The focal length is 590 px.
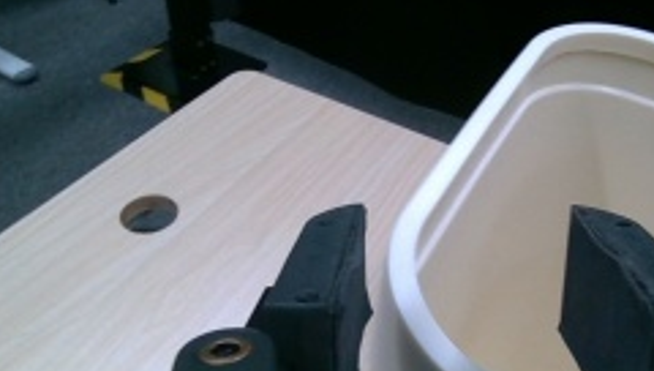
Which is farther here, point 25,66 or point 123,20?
point 123,20

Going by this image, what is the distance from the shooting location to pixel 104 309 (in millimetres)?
483

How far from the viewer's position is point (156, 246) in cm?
53.3

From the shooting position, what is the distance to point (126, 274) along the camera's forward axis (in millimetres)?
509

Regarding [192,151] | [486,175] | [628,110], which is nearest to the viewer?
[486,175]

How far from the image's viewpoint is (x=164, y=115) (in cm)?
172.8

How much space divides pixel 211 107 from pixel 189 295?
0.858 ft

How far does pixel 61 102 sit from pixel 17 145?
0.197 meters

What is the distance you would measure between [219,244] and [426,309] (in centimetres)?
44.8

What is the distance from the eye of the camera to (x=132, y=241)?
1.760 feet

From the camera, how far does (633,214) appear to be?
9.39 inches

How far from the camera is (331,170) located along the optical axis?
0.610 meters

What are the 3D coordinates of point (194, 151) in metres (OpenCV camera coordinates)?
(-0.130, -0.033, 0.630)

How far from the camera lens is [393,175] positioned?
0.606 metres

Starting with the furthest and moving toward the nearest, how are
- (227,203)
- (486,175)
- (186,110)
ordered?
(186,110)
(227,203)
(486,175)

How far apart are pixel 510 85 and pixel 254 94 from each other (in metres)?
0.545

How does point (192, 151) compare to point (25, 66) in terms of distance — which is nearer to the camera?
point (192, 151)

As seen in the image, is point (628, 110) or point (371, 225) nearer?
point (628, 110)

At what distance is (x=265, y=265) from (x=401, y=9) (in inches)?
42.27

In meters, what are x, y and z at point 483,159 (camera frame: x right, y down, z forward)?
(0.051, -0.008, 0.188)

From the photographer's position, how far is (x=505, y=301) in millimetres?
274

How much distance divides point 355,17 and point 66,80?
86.7 centimetres

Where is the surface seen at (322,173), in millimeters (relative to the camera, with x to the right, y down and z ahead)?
(-2, -12, 607)
